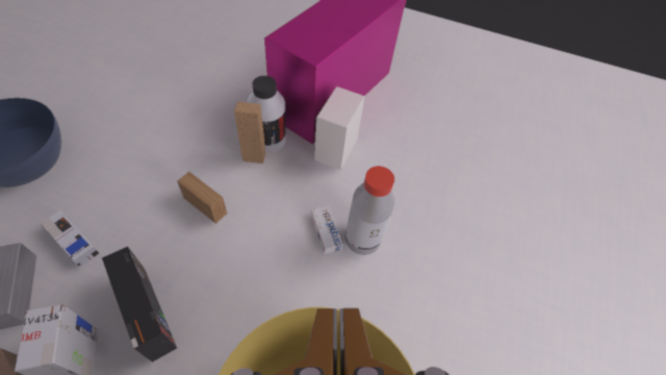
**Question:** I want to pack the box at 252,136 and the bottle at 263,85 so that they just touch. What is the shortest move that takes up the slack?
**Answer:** approximately 0.5 cm

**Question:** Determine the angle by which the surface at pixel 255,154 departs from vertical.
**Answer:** approximately 0°

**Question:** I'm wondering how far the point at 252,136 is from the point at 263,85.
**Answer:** approximately 6.6 cm

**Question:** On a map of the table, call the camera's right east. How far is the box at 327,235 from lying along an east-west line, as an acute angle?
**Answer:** approximately 72°

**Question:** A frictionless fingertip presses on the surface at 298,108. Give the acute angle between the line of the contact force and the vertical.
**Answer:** approximately 90°

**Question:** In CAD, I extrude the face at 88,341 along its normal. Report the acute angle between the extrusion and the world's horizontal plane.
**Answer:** approximately 0°

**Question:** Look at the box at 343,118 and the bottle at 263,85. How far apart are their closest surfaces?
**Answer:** approximately 5.2 cm

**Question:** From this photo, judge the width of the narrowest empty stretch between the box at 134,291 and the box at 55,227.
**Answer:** approximately 4.7 cm

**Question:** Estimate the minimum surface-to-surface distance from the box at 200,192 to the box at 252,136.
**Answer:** approximately 7.3 cm

